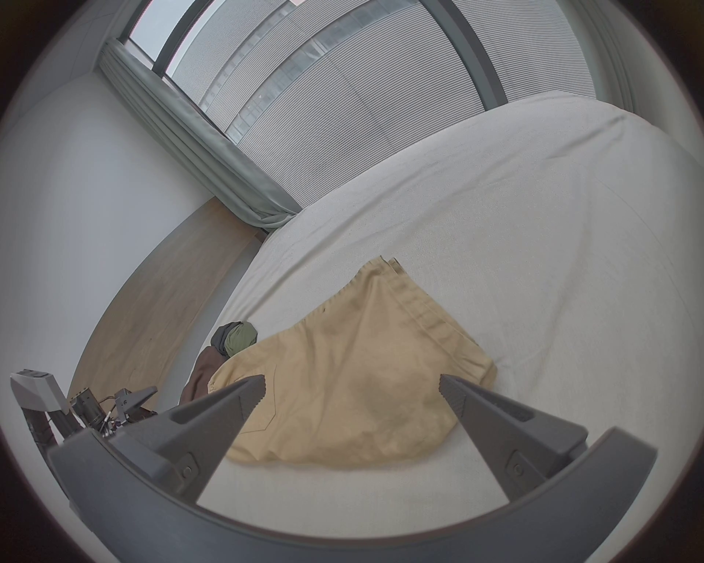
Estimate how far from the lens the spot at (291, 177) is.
107.1 centimeters
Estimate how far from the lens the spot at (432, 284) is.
24.0 centimeters
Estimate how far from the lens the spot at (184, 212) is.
86.8 centimeters
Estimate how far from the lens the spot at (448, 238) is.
27.0 centimeters
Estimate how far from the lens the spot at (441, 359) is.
16.3 centimeters
